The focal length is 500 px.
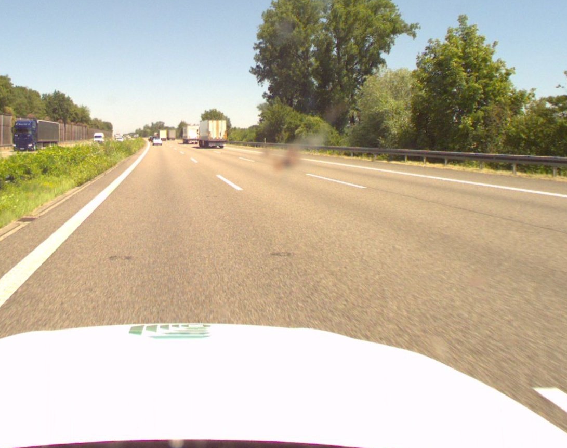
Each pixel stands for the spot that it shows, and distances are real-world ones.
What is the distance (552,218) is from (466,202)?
245 centimetres

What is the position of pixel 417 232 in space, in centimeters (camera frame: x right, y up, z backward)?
(197, -7, -884)

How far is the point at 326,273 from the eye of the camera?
20.0 feet

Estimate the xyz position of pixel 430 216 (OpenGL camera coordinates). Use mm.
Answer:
(2611, 220, -10590)

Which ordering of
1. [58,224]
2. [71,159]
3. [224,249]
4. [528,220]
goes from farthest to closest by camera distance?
1. [71,159]
2. [528,220]
3. [58,224]
4. [224,249]

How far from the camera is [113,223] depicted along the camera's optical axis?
8.96 m

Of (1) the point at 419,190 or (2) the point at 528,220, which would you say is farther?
(1) the point at 419,190

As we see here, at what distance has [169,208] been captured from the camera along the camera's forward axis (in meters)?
11.1

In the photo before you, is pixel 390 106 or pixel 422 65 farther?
pixel 390 106

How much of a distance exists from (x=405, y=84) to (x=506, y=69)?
9.78m

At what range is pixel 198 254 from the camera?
6704 millimetres

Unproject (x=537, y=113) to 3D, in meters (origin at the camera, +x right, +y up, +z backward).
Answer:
(11.25, 5.26, -26.19)

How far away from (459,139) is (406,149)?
4.37 m

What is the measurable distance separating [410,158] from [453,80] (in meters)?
5.98

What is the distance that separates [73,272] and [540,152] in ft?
76.9

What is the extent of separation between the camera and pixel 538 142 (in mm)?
25521

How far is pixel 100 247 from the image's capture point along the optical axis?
6.94m

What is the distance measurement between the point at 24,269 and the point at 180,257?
6.36 feet

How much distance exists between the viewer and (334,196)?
44.4 ft

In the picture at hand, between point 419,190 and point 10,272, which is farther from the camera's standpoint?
point 419,190

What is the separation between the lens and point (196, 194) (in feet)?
45.0

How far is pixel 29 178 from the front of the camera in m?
13.5

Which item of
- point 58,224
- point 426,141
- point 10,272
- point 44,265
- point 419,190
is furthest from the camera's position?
point 426,141
